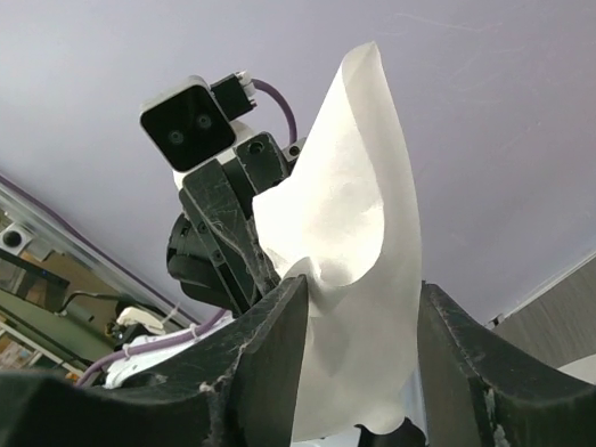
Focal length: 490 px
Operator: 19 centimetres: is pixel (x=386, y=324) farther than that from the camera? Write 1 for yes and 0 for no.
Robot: 0
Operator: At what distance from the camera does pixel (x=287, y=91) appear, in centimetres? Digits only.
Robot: 65.6
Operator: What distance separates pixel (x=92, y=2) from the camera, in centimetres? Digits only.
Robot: 64.6
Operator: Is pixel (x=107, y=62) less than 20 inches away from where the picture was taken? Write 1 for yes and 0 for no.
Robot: 0
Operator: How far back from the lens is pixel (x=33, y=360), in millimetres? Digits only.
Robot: 3950
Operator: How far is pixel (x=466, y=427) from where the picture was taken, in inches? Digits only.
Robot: 2.5
